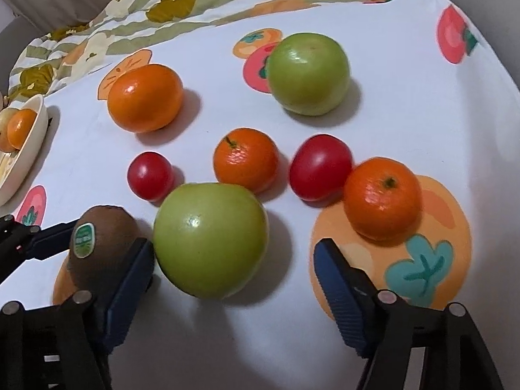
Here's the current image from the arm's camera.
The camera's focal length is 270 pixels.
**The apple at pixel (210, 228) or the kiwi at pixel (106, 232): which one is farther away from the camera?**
The kiwi

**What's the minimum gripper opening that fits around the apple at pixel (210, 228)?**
4.8 centimetres

